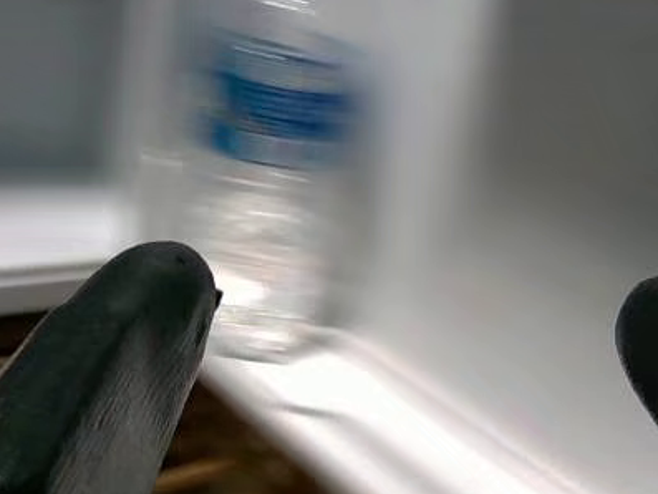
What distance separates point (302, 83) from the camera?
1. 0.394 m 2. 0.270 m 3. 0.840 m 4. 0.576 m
2.
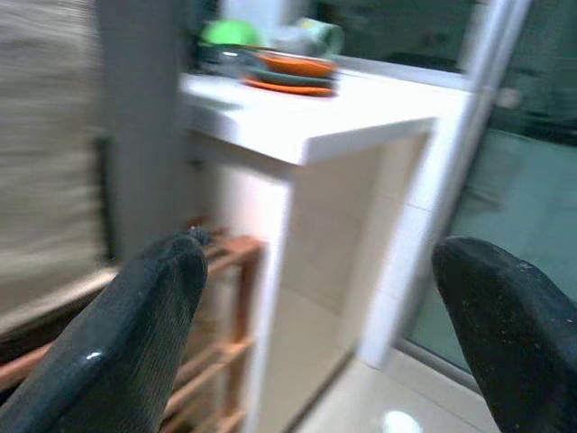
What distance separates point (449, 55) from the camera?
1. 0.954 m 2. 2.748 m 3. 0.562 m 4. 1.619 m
1.
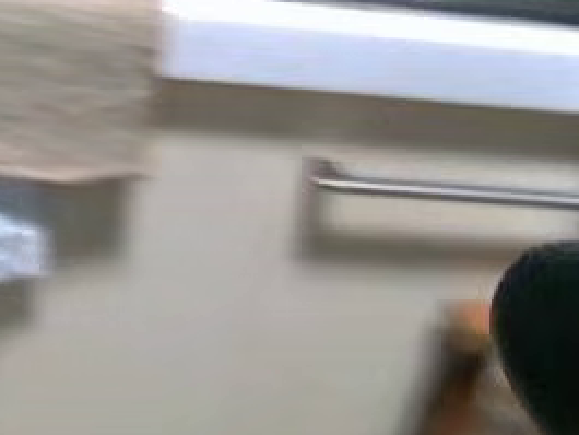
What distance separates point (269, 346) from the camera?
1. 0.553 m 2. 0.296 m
1.
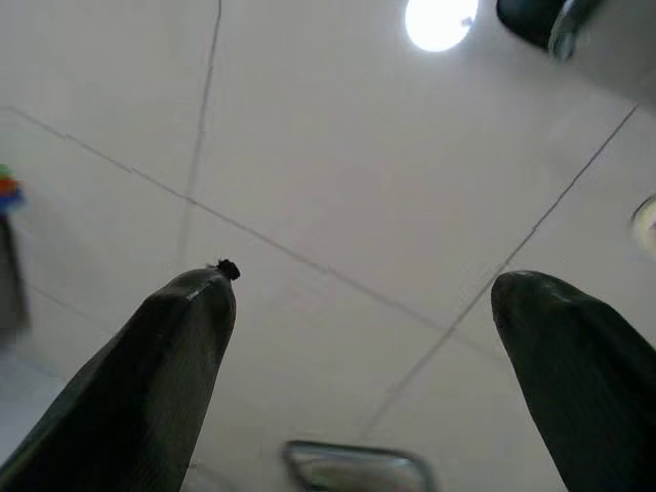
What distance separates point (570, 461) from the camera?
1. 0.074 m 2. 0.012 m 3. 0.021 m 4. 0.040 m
1.
